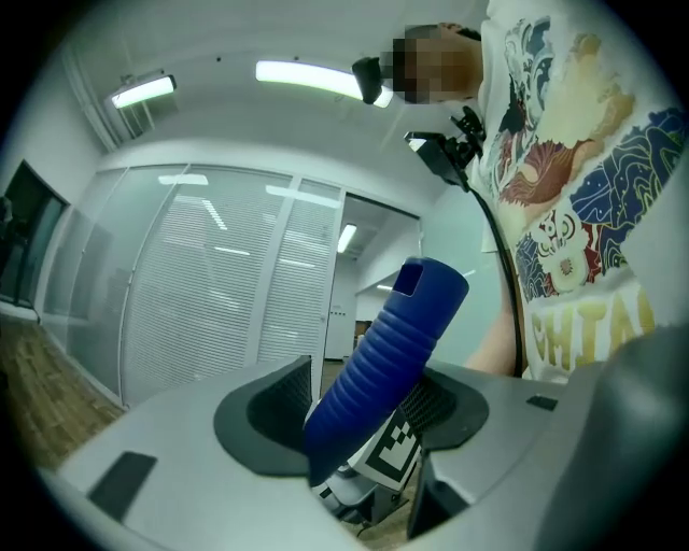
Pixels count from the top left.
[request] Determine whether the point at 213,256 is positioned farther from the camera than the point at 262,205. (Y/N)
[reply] N
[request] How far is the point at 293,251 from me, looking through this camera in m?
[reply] 1.24 m
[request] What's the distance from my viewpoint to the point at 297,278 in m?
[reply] 1.20 m
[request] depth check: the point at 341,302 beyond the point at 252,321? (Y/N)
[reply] Y
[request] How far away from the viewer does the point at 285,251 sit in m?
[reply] 1.23 m
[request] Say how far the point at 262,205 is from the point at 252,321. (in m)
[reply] 0.98 m
